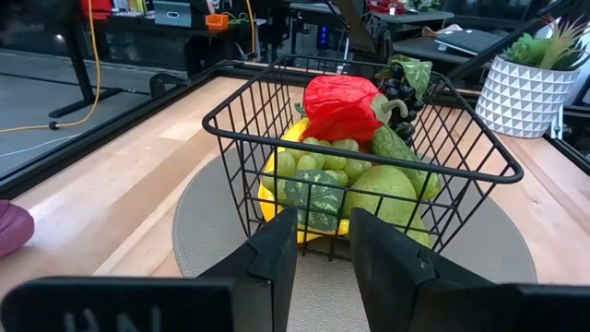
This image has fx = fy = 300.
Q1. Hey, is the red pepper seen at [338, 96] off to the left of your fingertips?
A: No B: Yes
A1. A: No

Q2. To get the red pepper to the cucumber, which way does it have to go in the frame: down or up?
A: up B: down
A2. B: down

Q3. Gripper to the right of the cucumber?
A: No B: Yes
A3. A: No

